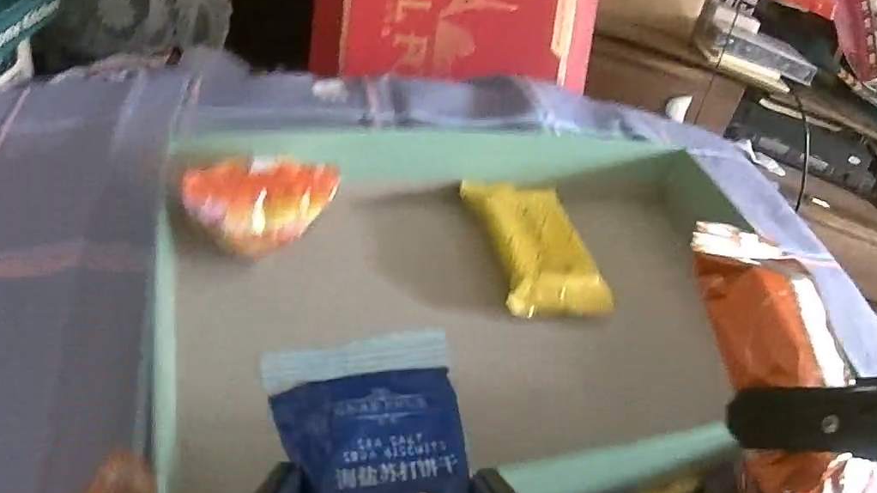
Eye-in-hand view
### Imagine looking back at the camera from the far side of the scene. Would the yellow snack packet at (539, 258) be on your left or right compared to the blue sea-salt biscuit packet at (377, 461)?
left

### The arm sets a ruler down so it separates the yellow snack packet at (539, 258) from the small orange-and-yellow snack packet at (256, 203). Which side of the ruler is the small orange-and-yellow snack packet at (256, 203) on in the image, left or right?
left

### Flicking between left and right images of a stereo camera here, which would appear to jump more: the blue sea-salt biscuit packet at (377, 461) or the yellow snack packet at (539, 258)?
the blue sea-salt biscuit packet

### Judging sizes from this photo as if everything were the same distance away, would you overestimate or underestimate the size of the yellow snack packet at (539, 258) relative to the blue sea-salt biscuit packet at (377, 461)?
underestimate

